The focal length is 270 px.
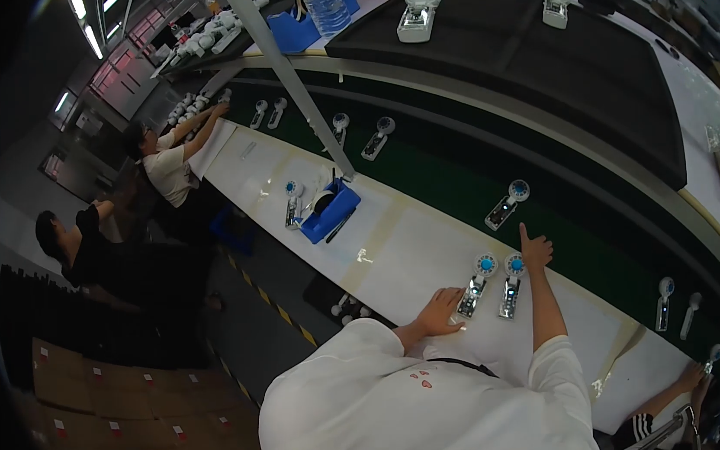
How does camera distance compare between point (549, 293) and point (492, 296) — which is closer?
point (549, 293)

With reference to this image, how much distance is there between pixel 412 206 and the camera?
78.4cm

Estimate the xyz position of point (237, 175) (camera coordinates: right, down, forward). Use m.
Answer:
(-0.553, -0.221, 1.095)

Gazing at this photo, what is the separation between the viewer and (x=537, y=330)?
380mm

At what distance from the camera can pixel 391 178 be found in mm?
828

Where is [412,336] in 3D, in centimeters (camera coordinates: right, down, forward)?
(12.7, 27.8, 61.5)

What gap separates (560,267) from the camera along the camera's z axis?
565 millimetres

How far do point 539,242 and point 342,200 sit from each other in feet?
1.818

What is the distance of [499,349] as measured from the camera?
0.543 meters

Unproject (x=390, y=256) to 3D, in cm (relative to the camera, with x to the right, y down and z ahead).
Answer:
(8.6, 8.9, 75.6)

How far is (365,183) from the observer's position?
0.860m

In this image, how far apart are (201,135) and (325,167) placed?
848 mm

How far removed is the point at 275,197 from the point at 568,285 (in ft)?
3.272

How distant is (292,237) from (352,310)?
68.2 cm

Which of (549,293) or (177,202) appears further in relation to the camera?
(177,202)

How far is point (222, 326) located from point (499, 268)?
1.891 m

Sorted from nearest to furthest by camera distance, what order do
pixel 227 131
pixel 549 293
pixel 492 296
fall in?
1. pixel 549 293
2. pixel 492 296
3. pixel 227 131

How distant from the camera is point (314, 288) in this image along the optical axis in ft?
4.933

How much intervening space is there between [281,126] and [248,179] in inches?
11.18

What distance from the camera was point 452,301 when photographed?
61.8cm

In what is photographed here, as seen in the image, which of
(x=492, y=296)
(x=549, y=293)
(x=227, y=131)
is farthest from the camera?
(x=227, y=131)

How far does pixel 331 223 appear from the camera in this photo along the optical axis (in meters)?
0.804
